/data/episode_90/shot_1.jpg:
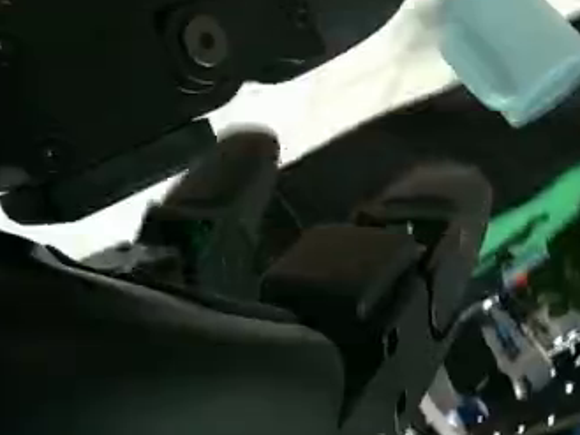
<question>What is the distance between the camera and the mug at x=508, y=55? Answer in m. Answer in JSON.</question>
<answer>{"value_m": 0.443}</answer>
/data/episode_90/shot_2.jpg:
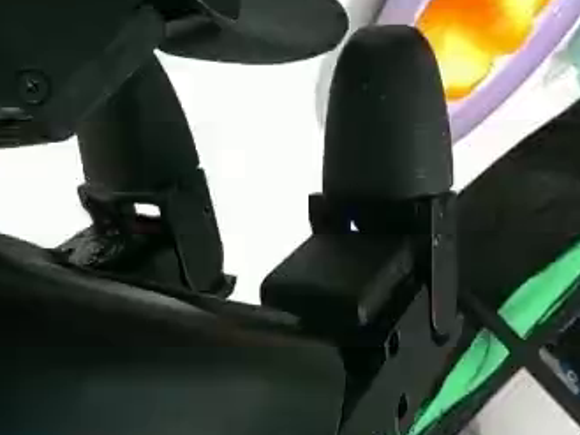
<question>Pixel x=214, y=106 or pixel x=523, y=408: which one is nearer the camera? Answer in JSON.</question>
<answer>{"value": "pixel x=214, y=106"}</answer>
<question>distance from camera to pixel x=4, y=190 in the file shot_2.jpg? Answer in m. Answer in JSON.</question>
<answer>{"value_m": 0.227}</answer>
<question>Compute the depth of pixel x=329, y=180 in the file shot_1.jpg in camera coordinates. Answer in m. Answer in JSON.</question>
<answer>{"value_m": 0.887}</answer>
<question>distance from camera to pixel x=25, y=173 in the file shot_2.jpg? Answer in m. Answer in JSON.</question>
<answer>{"value_m": 0.227}</answer>
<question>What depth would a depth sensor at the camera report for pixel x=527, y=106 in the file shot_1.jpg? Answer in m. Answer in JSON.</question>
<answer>{"value_m": 0.466}</answer>
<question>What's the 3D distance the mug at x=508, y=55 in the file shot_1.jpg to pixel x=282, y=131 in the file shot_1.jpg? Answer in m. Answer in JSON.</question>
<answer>{"value_m": 0.170}</answer>
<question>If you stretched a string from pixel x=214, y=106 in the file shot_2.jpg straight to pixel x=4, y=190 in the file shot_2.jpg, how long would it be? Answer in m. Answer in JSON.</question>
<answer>{"value_m": 0.080}</answer>
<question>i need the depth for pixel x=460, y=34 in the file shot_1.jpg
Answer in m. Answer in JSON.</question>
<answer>{"value_m": 0.462}</answer>
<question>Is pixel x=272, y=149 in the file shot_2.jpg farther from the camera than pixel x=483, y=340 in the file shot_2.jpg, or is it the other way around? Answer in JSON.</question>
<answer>{"value": "pixel x=483, y=340 in the file shot_2.jpg"}</answer>
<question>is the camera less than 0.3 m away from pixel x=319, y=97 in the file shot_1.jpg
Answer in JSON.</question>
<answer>{"value": false}</answer>
